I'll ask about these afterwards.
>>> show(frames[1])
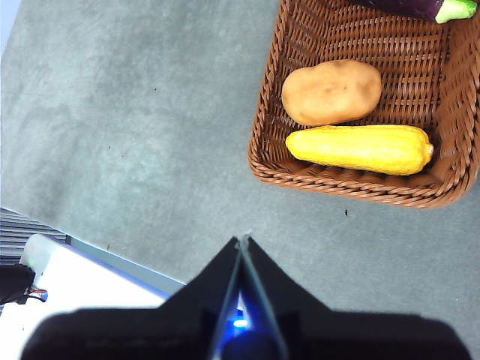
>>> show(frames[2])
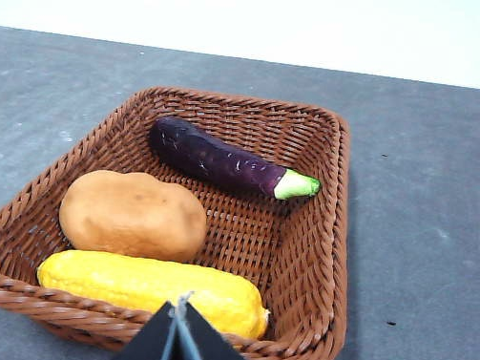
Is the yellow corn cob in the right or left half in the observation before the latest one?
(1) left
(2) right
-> 2
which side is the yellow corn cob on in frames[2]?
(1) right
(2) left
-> 2
